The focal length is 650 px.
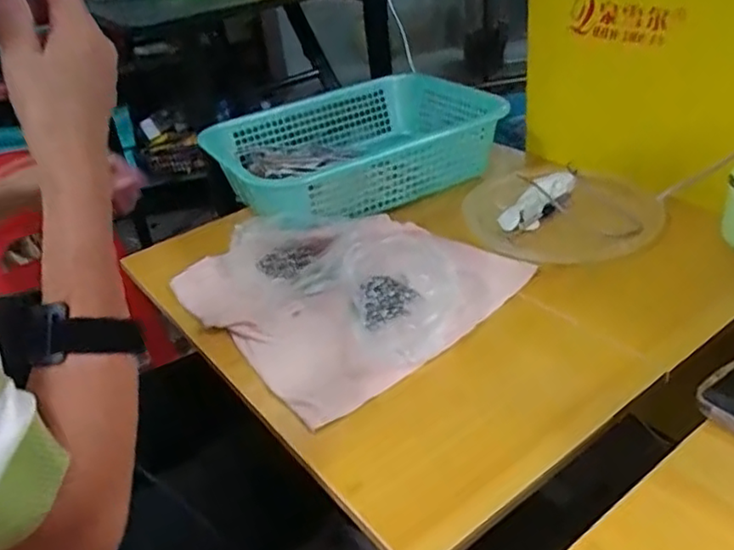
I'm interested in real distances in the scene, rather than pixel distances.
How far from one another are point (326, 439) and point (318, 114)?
2.082 ft

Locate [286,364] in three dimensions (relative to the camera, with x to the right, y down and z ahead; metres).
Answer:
(-0.080, 0.090, 0.649)

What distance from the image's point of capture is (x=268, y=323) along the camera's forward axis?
0.707 m

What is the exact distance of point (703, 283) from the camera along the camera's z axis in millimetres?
704

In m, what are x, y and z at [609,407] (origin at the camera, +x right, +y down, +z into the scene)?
(0.206, 0.113, 0.552)

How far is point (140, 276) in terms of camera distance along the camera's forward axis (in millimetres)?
868

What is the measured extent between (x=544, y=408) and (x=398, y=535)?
0.171m

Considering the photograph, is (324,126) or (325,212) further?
(324,126)

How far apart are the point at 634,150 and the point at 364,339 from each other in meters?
0.537

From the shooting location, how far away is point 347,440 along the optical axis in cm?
54.9

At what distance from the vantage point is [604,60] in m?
0.872

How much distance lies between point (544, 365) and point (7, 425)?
0.439 meters

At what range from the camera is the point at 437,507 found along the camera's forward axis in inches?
19.03

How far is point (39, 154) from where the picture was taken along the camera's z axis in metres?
0.422

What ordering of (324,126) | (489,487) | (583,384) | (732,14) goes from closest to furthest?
(489,487), (583,384), (732,14), (324,126)

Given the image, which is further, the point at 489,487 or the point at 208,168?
the point at 208,168

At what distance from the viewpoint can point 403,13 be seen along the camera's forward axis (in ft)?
6.856

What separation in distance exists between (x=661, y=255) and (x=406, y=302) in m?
0.298

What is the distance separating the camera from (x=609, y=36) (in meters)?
0.849

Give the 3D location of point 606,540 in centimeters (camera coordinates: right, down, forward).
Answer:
(15.0, 16.6, 40.6)

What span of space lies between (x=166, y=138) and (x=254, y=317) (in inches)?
55.96

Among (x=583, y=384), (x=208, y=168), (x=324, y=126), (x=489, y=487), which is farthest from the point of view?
(x=208, y=168)
